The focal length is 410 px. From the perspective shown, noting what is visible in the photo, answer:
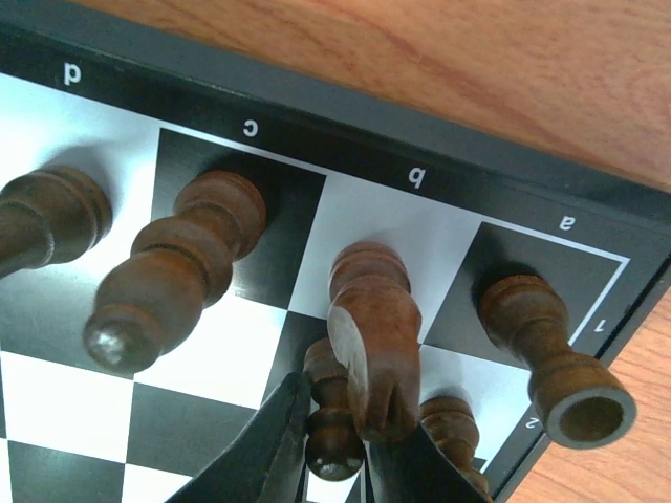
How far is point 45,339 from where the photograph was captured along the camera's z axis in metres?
0.095

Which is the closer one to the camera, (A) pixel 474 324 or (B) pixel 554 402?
(B) pixel 554 402

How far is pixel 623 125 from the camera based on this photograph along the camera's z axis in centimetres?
8.8

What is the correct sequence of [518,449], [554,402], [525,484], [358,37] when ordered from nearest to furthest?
[554,402] < [358,37] < [518,449] < [525,484]

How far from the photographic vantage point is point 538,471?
13.6 cm

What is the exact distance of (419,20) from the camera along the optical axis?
81mm

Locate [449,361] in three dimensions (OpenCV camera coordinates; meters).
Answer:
(0.027, 0.026, 0.096)

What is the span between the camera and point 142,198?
80 mm

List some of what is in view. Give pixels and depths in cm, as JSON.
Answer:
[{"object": "rook", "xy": [540, 351], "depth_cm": 7.1}, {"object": "board", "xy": [246, 131], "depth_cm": 7.4}, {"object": "dark pawn", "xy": [336, 424], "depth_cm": 7.8}, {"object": "bishop", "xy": [173, 272], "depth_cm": 4.8}, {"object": "knight", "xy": [372, 336], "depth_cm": 5.6}]

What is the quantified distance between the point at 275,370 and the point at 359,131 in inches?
2.30

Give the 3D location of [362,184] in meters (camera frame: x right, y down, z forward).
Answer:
(0.005, -0.012, 0.078)

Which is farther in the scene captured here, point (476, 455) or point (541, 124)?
point (476, 455)

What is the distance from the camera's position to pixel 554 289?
8.3 cm

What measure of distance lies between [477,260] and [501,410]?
0.145 ft

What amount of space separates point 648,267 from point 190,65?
0.098 metres

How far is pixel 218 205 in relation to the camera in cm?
6.8

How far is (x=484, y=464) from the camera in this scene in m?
0.112
